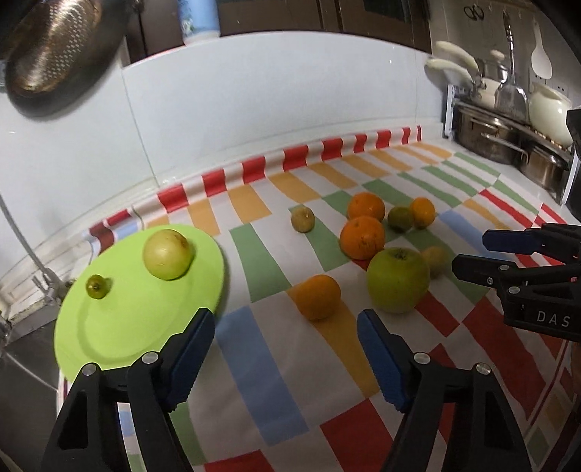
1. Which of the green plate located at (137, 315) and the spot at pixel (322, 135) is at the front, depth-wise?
the green plate located at (137, 315)
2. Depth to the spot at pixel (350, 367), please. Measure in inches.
5.3in
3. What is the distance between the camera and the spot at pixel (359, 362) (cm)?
13.7cm
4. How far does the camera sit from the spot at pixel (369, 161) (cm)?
39.2cm
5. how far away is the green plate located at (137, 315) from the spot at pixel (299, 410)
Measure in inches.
6.6in
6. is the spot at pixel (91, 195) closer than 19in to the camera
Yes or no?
yes
